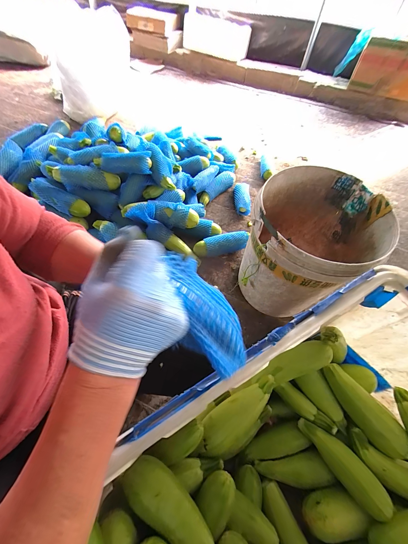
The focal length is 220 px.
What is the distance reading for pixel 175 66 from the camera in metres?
1.685

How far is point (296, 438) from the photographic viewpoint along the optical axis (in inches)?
20.19

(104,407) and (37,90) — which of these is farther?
(37,90)

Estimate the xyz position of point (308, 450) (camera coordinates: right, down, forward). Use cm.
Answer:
(24.2, 41.0, 50.8)

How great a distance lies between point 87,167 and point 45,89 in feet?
4.093

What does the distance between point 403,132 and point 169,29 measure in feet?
5.729

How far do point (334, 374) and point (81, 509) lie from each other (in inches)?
20.48

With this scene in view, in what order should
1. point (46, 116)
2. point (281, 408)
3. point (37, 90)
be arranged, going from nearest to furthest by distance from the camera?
point (281, 408)
point (46, 116)
point (37, 90)

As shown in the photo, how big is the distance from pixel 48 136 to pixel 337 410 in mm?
1426

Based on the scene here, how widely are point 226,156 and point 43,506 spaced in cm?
118.6

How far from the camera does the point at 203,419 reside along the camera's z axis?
44.9 centimetres

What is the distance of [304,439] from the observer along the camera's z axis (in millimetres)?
507

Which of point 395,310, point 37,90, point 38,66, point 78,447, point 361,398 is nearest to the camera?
point 78,447

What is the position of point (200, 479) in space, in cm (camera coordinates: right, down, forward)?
(-0.7, 36.8, 39.2)

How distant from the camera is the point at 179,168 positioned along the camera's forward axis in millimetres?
860

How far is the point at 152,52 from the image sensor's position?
160.8 centimetres

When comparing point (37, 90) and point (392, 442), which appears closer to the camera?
point (392, 442)

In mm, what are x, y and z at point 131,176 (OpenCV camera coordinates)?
(-257, -339, 782)

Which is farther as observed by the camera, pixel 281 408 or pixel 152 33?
pixel 152 33

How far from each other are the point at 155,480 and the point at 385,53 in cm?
218.1

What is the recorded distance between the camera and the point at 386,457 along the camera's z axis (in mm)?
463

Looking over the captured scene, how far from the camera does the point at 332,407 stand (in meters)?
0.504

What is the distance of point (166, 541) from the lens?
31.1 cm
